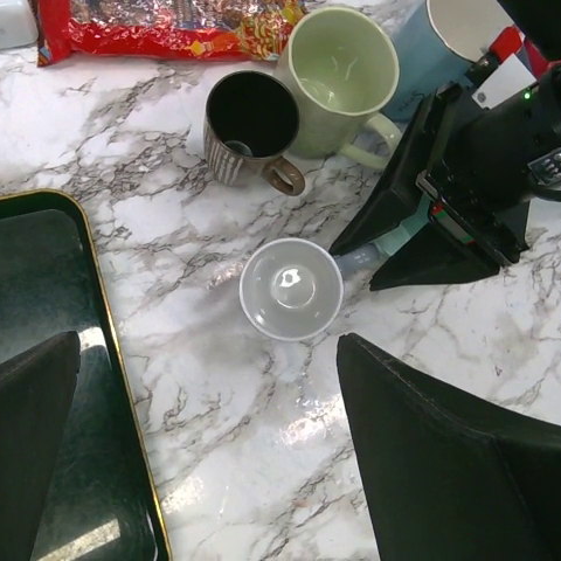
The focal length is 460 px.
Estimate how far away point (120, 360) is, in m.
0.342
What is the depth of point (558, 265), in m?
0.447
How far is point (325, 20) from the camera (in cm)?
34.3
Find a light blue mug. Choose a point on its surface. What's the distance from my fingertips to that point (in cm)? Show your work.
Where the fingertips would meet: at (206, 343), depth ≈ 14.9 cm
Light blue mug: at (448, 34), depth ≈ 33.4 cm
Ahead = object depth − fingertip depth = 33.4 − 14.9 = 18.5 cm
Right of the fingertips ≈ 17.0 cm
Down from the fingertips ≈ -20.5 cm
Distance = √(ahead² + right² + down²) = √(18.5² + 17.0² + (-20.5)²) = 32.4 cm
